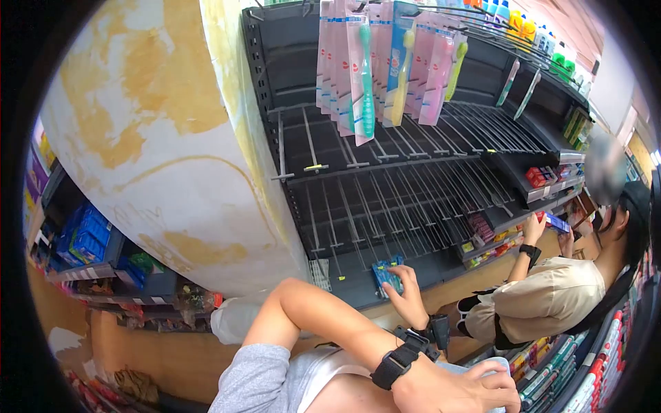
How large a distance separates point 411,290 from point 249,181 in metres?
0.387

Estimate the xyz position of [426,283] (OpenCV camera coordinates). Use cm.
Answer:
(65.4, 52.9, 154.5)

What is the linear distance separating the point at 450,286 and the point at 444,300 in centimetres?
12.1

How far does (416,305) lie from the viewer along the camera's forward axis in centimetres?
37.4

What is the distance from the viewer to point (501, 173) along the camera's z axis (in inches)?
29.07

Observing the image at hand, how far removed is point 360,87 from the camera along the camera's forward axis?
24.3 cm

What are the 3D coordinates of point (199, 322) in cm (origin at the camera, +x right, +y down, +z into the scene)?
(-97.2, 70.7, 104.2)

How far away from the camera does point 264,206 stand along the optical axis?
0.463 metres

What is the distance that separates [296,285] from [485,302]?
73.7cm

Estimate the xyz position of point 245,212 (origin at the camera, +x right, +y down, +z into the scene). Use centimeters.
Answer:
(-22.7, -1.2, 44.7)

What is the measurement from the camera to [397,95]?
289 mm

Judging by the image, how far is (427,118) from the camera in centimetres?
35.5

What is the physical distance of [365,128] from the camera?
0.300 m

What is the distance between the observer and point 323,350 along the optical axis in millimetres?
266

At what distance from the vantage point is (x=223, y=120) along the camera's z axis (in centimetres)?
26.0

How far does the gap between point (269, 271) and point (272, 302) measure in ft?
1.781
